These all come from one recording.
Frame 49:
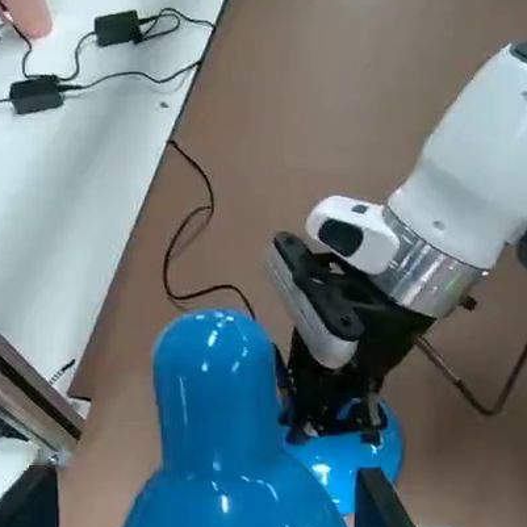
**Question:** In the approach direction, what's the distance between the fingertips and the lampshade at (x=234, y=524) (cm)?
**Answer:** 1.7 centimeters

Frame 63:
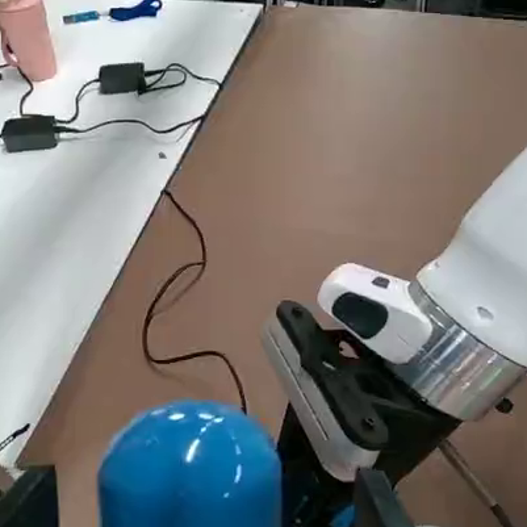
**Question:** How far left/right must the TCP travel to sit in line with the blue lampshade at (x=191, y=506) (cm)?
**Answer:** left 0.1 centimeters

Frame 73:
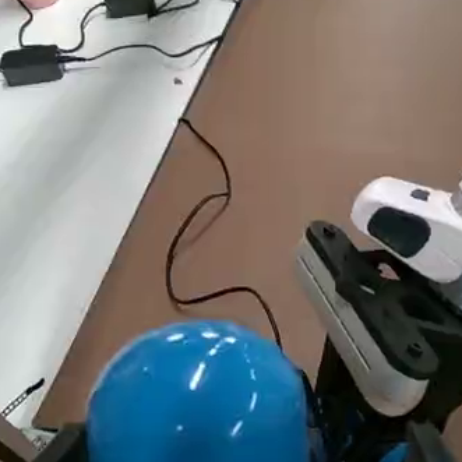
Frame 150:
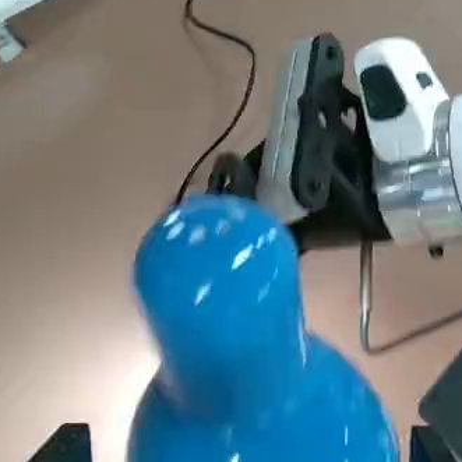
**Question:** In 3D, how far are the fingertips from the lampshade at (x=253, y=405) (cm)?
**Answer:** 1.1 centimeters

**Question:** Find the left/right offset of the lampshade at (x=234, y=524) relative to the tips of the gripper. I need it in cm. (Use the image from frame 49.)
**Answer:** right 0.7 centimeters

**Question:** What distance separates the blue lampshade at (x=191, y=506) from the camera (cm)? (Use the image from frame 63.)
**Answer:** 11.3 centimeters

